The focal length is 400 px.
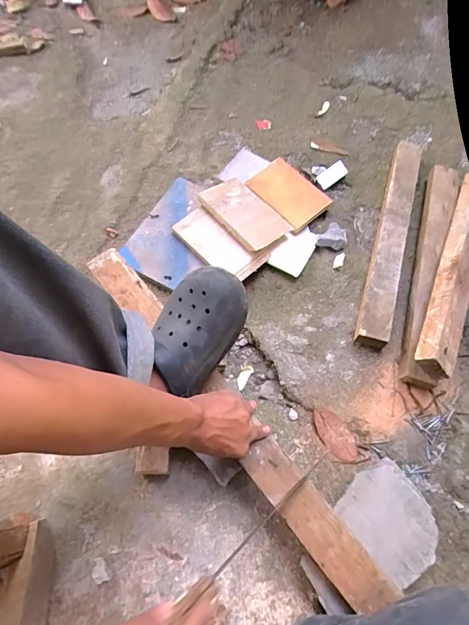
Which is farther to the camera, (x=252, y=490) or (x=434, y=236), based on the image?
(x=434, y=236)

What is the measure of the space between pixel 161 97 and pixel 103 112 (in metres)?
0.174

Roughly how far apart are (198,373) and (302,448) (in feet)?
0.847

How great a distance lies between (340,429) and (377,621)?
0.285 metres

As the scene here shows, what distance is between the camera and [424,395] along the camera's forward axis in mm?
705

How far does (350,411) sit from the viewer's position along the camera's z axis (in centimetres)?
69.5

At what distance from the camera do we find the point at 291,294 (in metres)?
0.816

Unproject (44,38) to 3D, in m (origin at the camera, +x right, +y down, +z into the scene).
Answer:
(-0.597, -0.864, 1.247)

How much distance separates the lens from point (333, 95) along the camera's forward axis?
107.9 cm

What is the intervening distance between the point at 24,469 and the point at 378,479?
56.5 centimetres

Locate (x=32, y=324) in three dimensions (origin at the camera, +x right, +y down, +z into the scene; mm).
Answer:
(-162, 9, 318)

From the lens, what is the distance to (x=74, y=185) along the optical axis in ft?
3.134

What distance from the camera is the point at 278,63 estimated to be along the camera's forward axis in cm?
118.0

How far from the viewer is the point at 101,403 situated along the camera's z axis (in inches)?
11.56

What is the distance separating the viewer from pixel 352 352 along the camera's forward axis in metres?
0.749

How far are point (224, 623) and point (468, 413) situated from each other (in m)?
0.512

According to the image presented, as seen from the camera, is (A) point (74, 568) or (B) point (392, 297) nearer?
(A) point (74, 568)

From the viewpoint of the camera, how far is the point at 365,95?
42.33 inches

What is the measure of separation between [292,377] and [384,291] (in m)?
0.240

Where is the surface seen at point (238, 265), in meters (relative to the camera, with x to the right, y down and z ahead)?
(0.009, -0.094, 0.795)

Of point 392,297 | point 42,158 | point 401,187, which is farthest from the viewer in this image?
point 42,158

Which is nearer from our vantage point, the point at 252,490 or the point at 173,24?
the point at 252,490

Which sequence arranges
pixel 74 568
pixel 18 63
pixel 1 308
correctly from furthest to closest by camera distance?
pixel 18 63 > pixel 74 568 > pixel 1 308
